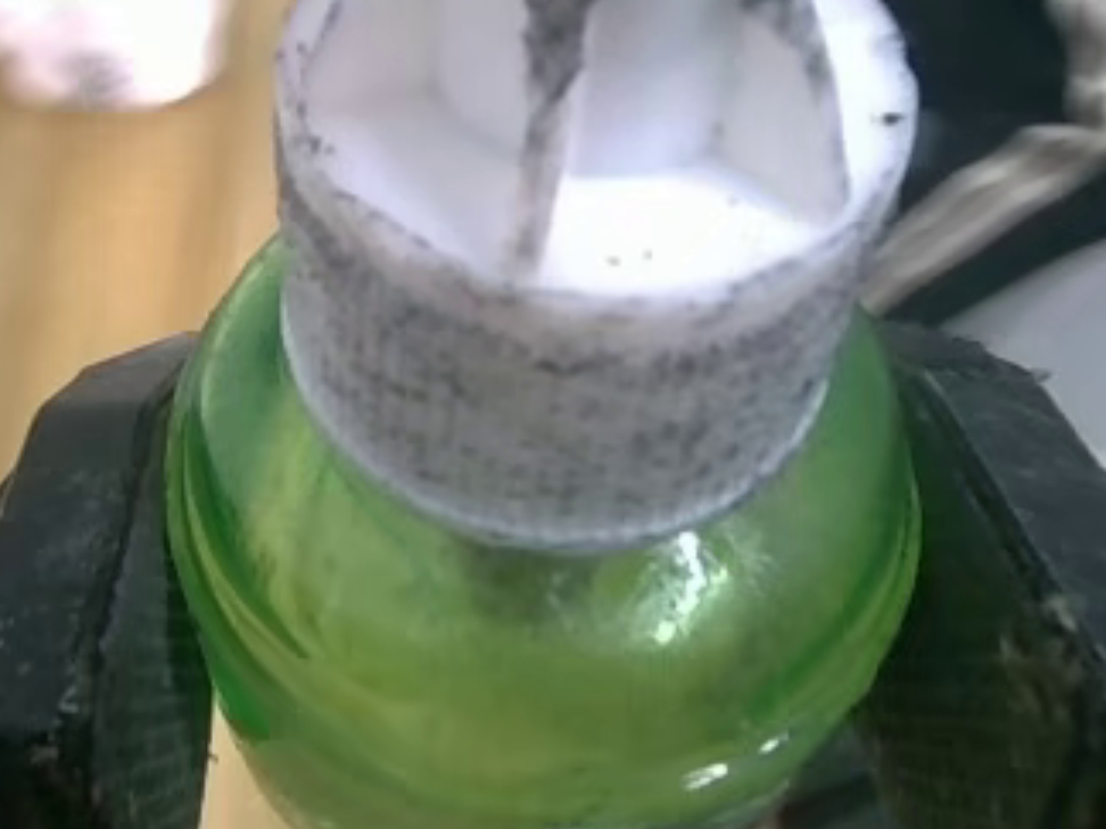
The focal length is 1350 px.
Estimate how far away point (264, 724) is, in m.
0.069
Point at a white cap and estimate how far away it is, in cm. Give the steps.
Position in the image: (599, 90)
Endpoints: (298, 3), (878, 3)
Apparent size = 878 - 298 = 580 px
True size ≈ 2.5 cm
Distance = focal length · true size / apparent size = 1350 · 2.5 / 580 = 5.8 cm
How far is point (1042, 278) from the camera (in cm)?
37.1
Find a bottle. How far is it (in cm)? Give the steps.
Position in the image: (547, 489)
Endpoints: (281, 192), (896, 192)
Apparent size = 896 - 281 = 615 px
True size ≈ 2.6 cm
Distance = focal length · true size / apparent size = 1350 · 2.6 / 615 = 5.7 cm
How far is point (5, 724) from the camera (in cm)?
5.8
